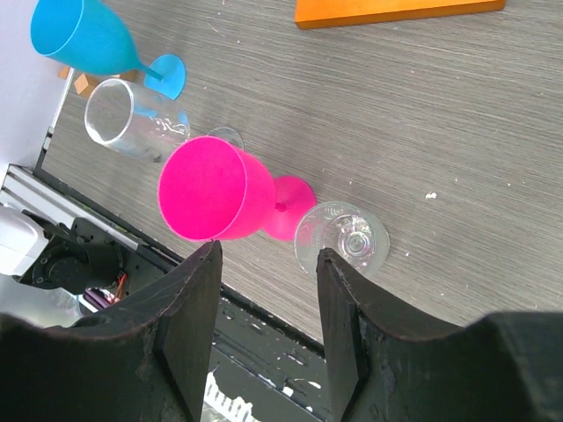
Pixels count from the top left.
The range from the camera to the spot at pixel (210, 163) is 13in.
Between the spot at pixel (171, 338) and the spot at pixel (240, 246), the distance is 15in.
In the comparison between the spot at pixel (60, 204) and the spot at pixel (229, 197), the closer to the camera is the spot at pixel (229, 197).
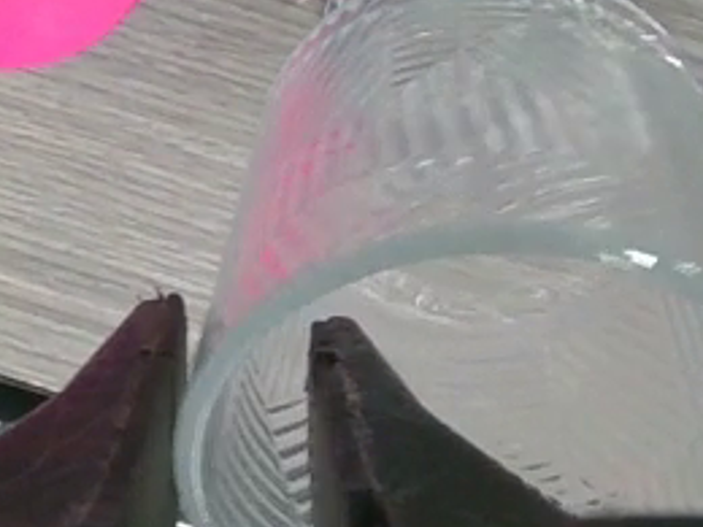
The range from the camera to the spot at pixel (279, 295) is 4in.
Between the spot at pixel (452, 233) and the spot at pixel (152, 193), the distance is 6in.
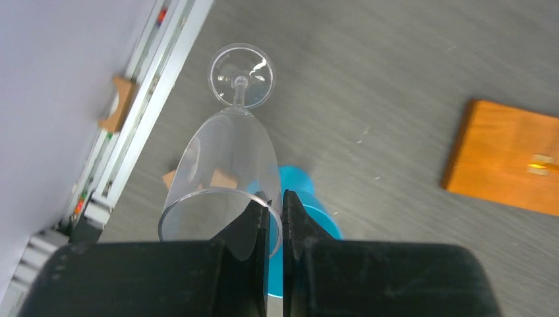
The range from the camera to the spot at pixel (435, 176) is 15in.
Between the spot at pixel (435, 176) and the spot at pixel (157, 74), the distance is 16in.
